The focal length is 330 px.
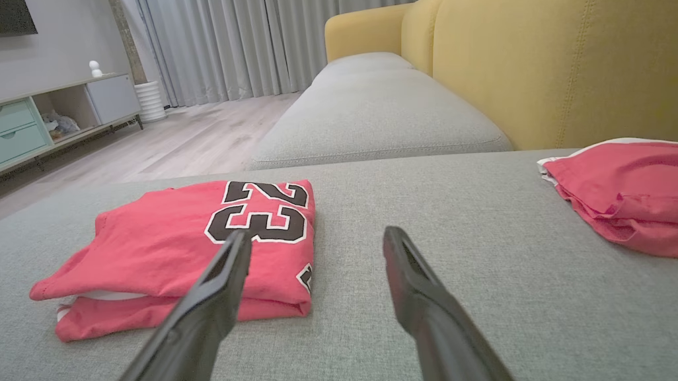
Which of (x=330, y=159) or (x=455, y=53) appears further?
(x=455, y=53)

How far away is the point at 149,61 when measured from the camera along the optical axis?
3.532m

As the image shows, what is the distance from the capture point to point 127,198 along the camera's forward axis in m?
0.444

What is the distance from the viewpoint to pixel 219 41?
11.671 feet

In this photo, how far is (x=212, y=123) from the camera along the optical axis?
2712mm

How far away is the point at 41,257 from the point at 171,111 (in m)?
3.855

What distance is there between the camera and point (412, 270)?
3.40 inches

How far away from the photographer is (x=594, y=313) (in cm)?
20.4

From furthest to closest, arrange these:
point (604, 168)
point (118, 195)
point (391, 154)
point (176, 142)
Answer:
point (176, 142), point (391, 154), point (118, 195), point (604, 168)

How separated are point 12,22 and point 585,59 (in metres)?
3.033

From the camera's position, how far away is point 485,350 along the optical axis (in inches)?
2.51

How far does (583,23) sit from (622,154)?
1.011 feet

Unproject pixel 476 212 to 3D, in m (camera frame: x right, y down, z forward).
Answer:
(0.126, 0.021, 0.308)

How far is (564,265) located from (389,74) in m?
1.207

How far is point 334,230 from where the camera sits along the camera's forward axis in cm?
30.0

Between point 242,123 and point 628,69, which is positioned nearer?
point 628,69

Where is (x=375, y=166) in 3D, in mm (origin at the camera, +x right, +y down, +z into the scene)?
(49, -33, 462)

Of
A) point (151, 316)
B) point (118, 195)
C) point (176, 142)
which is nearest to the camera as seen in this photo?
point (151, 316)

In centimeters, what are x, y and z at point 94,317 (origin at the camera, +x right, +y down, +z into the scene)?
(-18.1, 9.4, 22.0)

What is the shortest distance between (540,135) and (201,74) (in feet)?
12.635

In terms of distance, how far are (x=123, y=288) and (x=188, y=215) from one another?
0.075m

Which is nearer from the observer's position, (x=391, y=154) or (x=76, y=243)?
(x=76, y=243)

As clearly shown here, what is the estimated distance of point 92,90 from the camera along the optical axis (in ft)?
7.609
